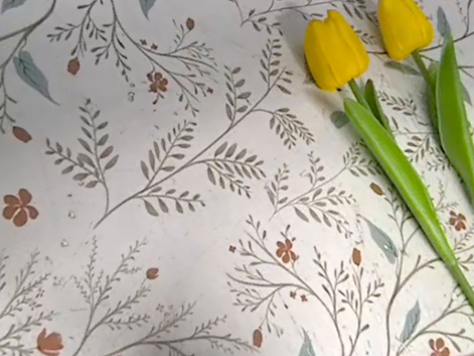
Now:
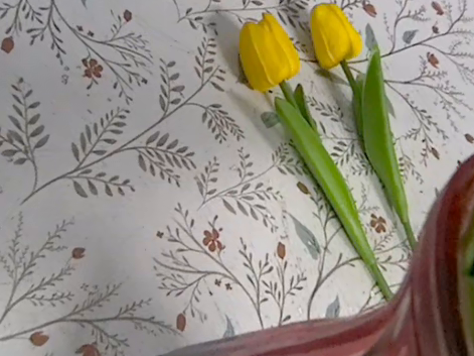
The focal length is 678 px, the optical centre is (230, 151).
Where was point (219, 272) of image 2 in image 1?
[294, 284]
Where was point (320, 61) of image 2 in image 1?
[390, 52]
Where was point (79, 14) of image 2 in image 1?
[141, 27]
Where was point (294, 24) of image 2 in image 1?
[361, 15]
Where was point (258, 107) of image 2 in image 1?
[327, 107]
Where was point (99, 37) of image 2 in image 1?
[162, 50]
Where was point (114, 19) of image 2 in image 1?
[177, 29]
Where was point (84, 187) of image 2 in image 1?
[154, 205]
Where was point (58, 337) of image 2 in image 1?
out of view
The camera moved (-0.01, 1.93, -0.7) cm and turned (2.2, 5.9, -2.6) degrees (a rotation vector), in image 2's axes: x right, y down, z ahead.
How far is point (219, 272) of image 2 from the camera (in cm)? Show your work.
Match in image 1: (294, 284)
Lens distortion: small, but non-square pixels can throw off triangulation
Estimated depth: about 36.7 cm
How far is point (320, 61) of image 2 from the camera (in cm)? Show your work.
Match in image 1: (390, 52)
Lens distortion: small, but non-square pixels can throw off triangulation
Estimated depth: about 48.4 cm
